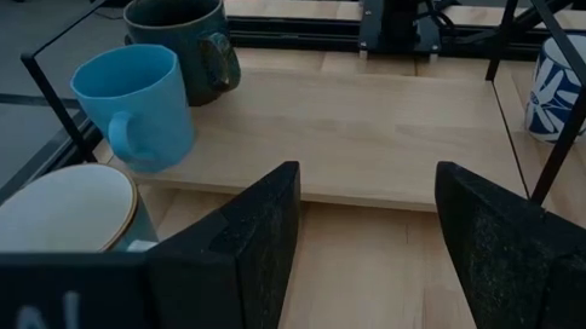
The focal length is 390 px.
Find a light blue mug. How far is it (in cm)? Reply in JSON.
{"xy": [127, 81], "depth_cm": 37.4}
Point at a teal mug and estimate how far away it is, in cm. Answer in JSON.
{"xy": [168, 28], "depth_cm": 36.5}
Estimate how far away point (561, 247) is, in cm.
6.1
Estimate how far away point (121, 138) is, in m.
0.30
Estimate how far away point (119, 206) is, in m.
0.26
